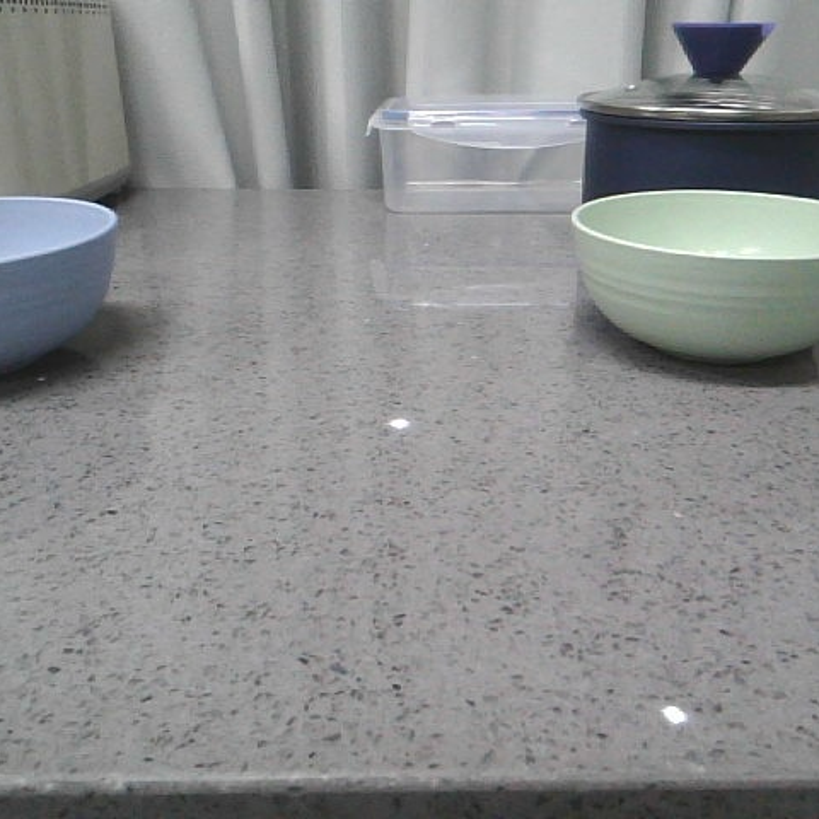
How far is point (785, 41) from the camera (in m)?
0.723
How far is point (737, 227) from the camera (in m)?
0.428
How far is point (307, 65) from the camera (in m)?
0.783
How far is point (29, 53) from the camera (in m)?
0.527
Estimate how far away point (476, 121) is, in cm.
61.8
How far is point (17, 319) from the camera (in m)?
0.319
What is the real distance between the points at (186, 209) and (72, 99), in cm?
17.8
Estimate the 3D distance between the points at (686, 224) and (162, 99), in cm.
49.6
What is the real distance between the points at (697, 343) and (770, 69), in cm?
50.2
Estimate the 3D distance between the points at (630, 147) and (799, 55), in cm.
35.4
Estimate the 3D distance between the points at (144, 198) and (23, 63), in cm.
23.1
